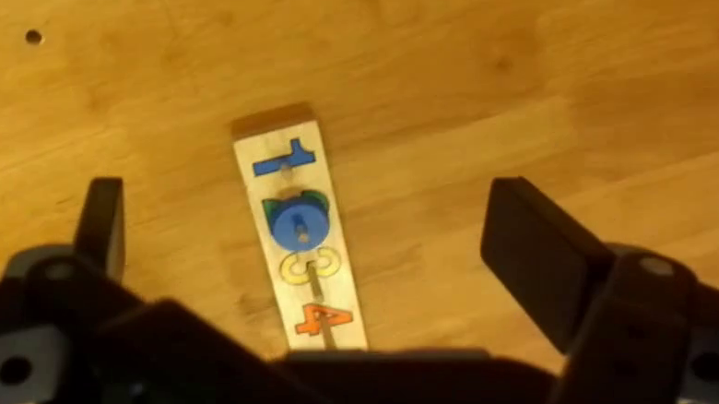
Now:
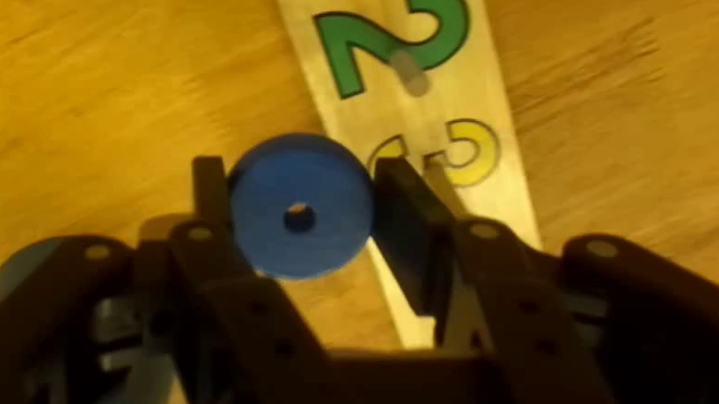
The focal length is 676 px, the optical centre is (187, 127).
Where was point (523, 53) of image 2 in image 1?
[349, 221]
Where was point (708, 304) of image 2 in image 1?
on the gripper
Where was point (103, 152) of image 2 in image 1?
[154, 250]
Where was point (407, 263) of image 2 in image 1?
on the gripper
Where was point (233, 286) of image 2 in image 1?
on the gripper
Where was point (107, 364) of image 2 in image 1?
on the gripper
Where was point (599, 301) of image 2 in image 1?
on the gripper
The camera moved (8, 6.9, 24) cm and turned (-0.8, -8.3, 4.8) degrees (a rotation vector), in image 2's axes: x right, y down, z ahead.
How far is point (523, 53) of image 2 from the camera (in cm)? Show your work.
Same point in image 1: (349, 221)
Lens distortion: small
Without the rotation = (349, 221) rotated by (0.8, 8.3, -4.8) degrees = (464, 197)
Disparity in y = 197 - 53 = 144 px
Pixels from centre = 197 - 127 = 70 px
Depth = (focal length * move down - pixels from centre * move ahead) / disparity = (676 * 6.9 - 70 * 24) / 144 = (4664.4 - 1680) / 144 = 2984.4 / 144 = 20.7 cm
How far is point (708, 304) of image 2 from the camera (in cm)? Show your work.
Same point in image 1: it moves with the camera, so can't triangulate
Depth by eye ~ 10.5 cm
